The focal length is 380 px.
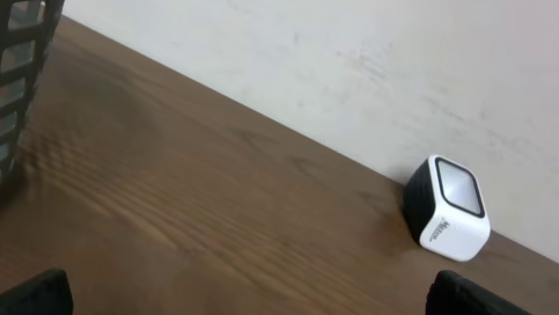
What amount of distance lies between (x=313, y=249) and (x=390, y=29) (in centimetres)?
32.9

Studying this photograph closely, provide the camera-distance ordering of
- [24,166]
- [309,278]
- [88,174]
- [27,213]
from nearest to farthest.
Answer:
1. [27,213]
2. [24,166]
3. [88,174]
4. [309,278]

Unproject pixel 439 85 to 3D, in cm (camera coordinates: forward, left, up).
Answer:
(56.7, -23.0, 10.5)

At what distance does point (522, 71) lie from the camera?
0.55 metres

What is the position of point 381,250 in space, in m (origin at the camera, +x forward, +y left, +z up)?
(0.461, -0.120, -0.112)

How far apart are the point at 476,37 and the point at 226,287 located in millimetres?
469

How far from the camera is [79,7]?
21.93 inches

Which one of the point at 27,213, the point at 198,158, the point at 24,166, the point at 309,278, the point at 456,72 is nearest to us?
the point at 27,213

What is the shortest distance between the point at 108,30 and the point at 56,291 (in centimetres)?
57.6

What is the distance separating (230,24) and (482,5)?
0.34m

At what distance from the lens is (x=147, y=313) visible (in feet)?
0.83

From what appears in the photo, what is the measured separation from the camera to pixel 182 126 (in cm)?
46.6

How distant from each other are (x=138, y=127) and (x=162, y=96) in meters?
0.10

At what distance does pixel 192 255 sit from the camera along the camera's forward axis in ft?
1.03

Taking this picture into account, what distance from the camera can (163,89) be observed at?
0.52 metres

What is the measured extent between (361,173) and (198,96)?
282mm

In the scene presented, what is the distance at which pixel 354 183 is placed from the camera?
0.57 metres

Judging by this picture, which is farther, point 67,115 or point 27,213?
point 67,115

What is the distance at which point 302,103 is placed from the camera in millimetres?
600

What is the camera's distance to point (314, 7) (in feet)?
1.74

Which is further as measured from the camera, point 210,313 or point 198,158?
point 198,158

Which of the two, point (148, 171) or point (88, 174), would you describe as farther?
point (148, 171)

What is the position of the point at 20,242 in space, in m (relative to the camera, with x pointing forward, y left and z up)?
(0.247, 0.182, -0.060)
